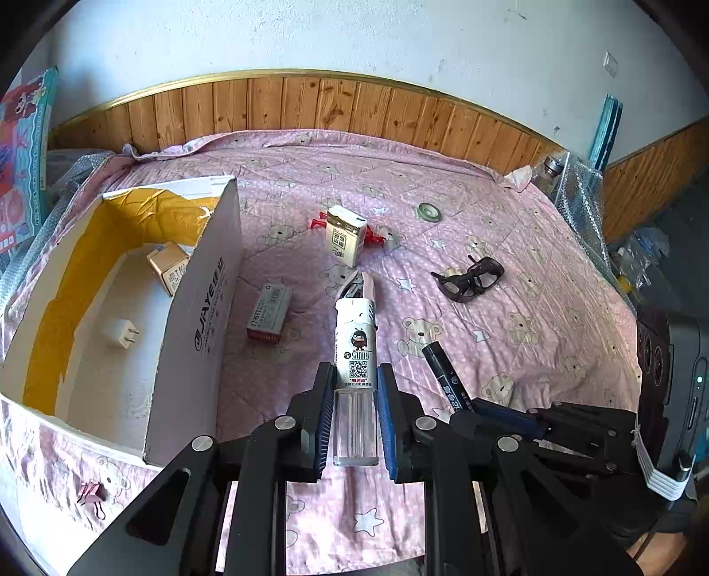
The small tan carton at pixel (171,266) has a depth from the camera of 274mm.
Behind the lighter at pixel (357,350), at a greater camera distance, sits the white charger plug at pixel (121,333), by 108mm.
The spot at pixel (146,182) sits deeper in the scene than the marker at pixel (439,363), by 279mm.
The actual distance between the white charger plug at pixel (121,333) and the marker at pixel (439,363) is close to 334mm.
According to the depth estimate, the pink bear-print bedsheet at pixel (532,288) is 426mm from the camera.
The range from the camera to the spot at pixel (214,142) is 556mm.
